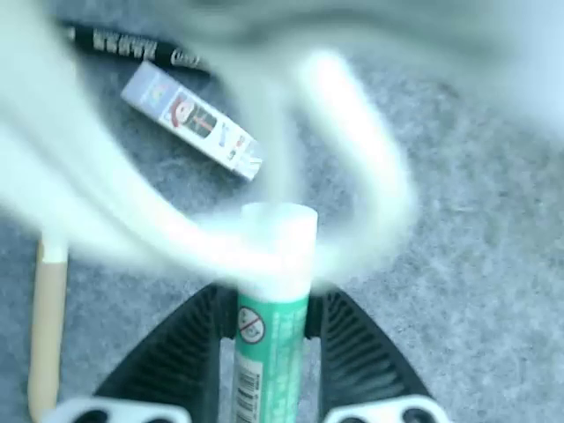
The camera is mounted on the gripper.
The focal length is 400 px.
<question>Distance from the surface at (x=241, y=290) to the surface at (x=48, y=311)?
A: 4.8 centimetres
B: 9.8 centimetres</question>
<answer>B</answer>
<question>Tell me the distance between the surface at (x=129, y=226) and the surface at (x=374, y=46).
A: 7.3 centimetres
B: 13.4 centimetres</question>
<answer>B</answer>
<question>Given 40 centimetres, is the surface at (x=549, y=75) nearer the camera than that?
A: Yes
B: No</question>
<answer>A</answer>
